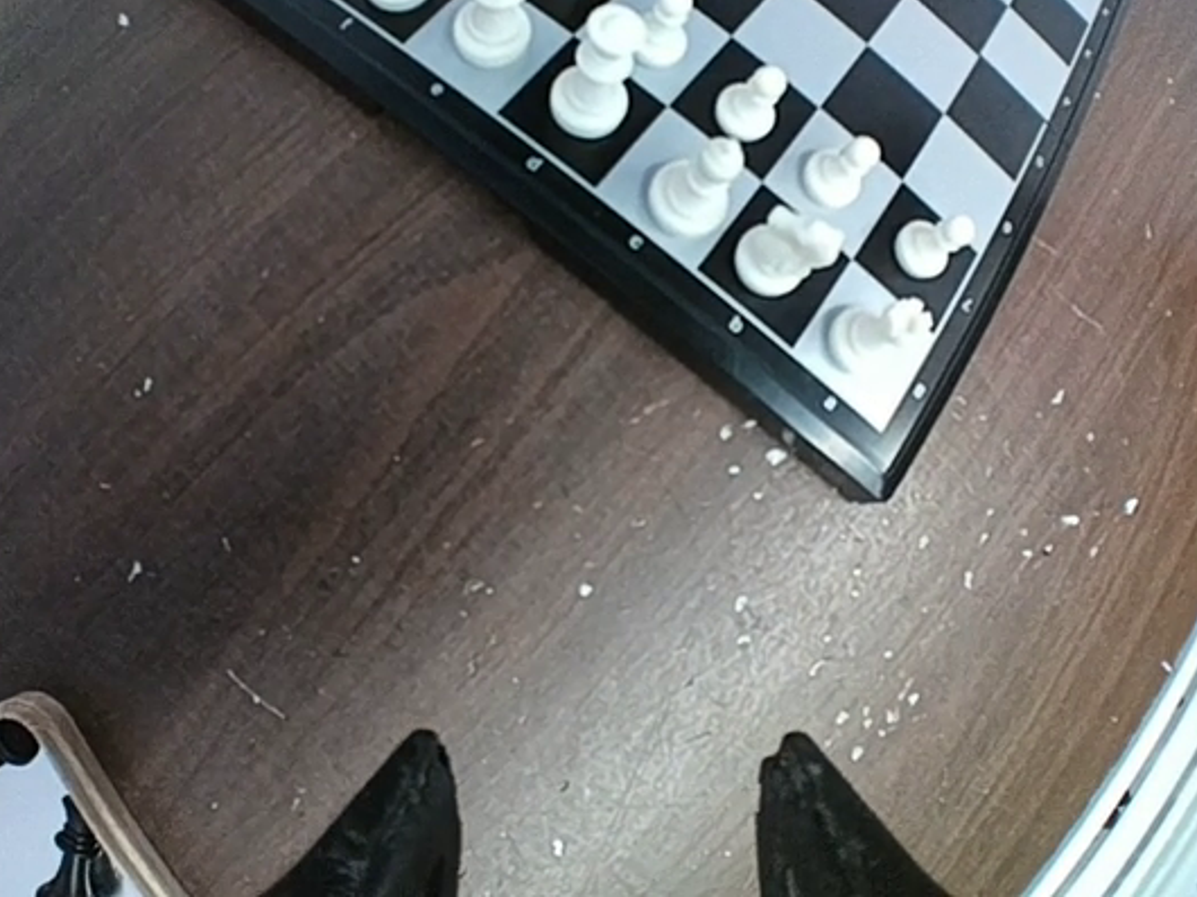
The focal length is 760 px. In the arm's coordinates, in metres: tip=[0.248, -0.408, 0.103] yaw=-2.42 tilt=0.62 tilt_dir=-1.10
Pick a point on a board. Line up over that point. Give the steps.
Board: at (852, 16)
Going straight down, the gripper lands at: (541, 651)
Offset right in the picture: about 0.086 m
Offset up in the picture: about 0.180 m
Picture right, in the arm's axes = (cos(yaw), sin(yaw)) = (cos(-2.42), sin(-2.42)) = (-0.751, -0.661)
Picture up, in the arm's axes = (-sin(yaw), cos(yaw)) = (0.661, -0.751)
Move = offset right * picture right + offset up * picture up = 0.086 * (-0.751, -0.661) + 0.180 * (0.661, -0.751) = (0.054, -0.192) m
Target = tip + move = (0.248, -0.408) + (0.054, -0.192) = (0.302, -0.600) m
Distance to move = sqrt(0.054^2 + (-0.192)^2) = 0.199 m
Lined up before the move (within 0.02 m)? 0.199 >= 0.02, so no
